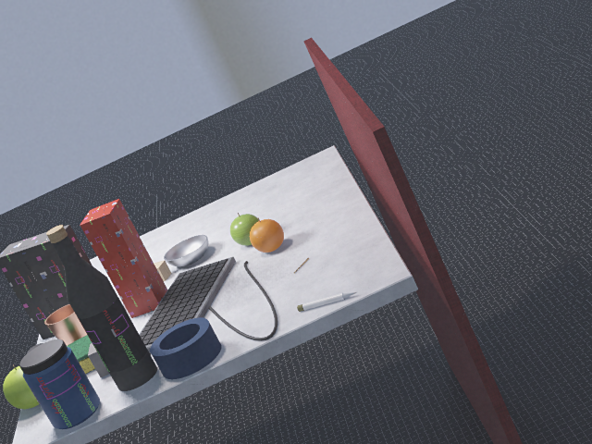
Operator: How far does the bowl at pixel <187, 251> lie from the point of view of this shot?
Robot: 2.42 m.
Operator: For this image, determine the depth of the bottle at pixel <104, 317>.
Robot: 1.89 m.
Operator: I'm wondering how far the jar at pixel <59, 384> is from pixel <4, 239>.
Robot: 4.31 m.
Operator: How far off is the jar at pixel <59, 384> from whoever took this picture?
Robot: 1.87 m.
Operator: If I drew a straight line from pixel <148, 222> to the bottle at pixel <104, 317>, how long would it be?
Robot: 3.30 m.
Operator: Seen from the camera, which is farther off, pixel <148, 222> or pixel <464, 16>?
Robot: Pixel <464, 16>.
